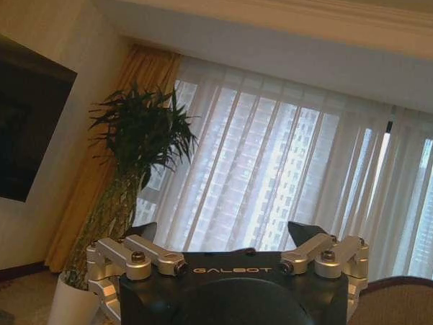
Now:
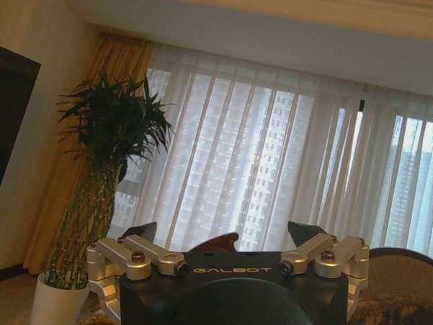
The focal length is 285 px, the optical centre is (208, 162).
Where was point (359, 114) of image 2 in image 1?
[386, 135]
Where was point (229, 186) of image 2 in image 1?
[248, 199]
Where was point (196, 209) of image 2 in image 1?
[214, 220]
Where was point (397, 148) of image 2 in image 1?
[425, 172]
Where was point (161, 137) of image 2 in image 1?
[185, 148]
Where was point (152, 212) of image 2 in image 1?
[171, 221]
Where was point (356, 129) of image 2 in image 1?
[382, 150]
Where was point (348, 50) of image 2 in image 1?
[377, 72]
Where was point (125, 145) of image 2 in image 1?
[150, 153]
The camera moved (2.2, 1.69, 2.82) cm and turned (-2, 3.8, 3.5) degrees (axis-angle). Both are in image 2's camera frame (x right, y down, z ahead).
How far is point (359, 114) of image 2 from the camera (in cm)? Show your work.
In image 1: (386, 135)
Lens distortion: small
Corrected for the turn = (386, 135) rotated by (2, -3.8, -3.5) degrees = (359, 116)
Parallax in y = 116 - 114 = 2 px, too small to triangulate
Estimated depth: about 247.4 cm
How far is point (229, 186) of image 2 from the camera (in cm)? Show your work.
In image 1: (248, 199)
Lens distortion: small
Corrected for the turn = (248, 199) rotated by (2, -3.8, -3.5) degrees = (231, 187)
Parallax in x = 231 - 229 = 2 px, too small to triangulate
Estimated depth: about 248.8 cm
